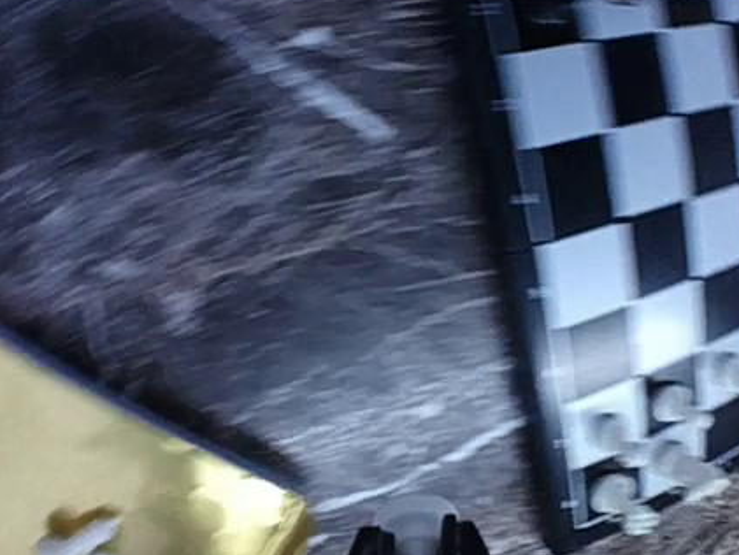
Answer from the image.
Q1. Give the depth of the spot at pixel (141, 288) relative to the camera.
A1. It's 7.7 in away.

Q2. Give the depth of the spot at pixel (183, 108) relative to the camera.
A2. It's 7.2 in away.

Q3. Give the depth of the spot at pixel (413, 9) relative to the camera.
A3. It's 7.4 in away.

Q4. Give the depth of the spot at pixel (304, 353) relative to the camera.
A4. It's 8.2 in away.

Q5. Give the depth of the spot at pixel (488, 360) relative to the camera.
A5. It's 8.7 in away.

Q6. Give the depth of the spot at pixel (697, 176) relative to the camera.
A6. It's 7.9 in away.

